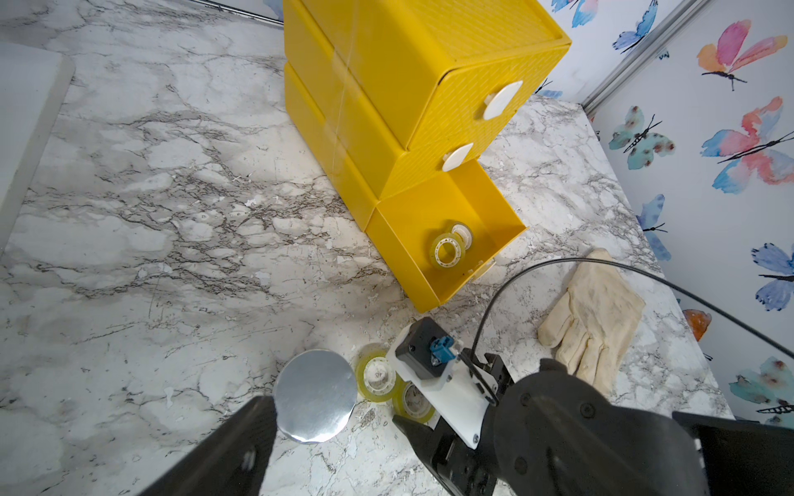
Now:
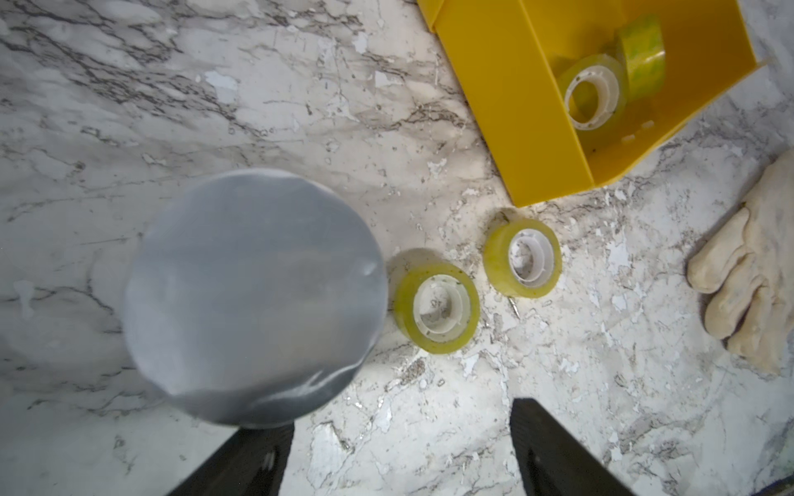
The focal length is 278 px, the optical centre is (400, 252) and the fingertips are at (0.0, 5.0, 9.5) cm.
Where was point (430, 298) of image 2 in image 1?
[374, 372]
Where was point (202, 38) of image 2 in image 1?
[253, 257]
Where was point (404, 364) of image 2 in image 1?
[362, 414]
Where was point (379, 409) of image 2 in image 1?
[349, 443]
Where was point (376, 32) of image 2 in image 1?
[336, 237]
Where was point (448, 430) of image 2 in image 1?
[392, 454]
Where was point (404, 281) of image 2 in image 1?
[358, 364]
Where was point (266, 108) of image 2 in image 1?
[284, 284]
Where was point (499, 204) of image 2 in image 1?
[410, 313]
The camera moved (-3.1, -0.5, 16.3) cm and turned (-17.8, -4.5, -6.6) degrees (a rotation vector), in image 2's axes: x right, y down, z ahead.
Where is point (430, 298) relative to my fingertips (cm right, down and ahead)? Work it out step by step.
In image 1: (374, 372)
Lens distortion: small
Corrected for the turn = (374, 372) rotated by (17.8, 4.5, 6.6) degrees = (389, 277)
Shift in x = 389 − 430 = -41 px
Pixels from centre = 389 − 400 = -11 px
Depth = (focal length × move right − pixels from centre × move ahead) ÷ shift = (278 × (-3.1) − (-11) × 16.3) ÷ (-41) = (-861.8 − (-179.3)) ÷ (-41) = -682.5 ÷ (-41) = 16.6 cm
Right of the camera ≈ 1.8 cm
Down from the camera ≈ 2.6 cm
From the fingertips = (right, down, depth) − fingertips = (1.8, 2.6, 16.6) − (0.0, 5.0, 9.5) = (1.8, -2.4, 7.1) cm
Is that point where the fingertips would close? no
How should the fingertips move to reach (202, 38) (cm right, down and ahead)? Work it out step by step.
In image 1: (253, 257)
Lens distortion: small, but non-square pixels can throw off triangulation
Estimated depth ≈ 14.6 cm
Right of the camera ≈ -10.5 cm
Down from the camera ≈ -10.6 cm
From the fingertips = (right, down, depth) − fingertips = (-10.5, -10.6, 14.6) − (0.0, 5.0, 9.5) = (-10.5, -15.6, 5.1) cm
Is that point where the fingertips would close? no
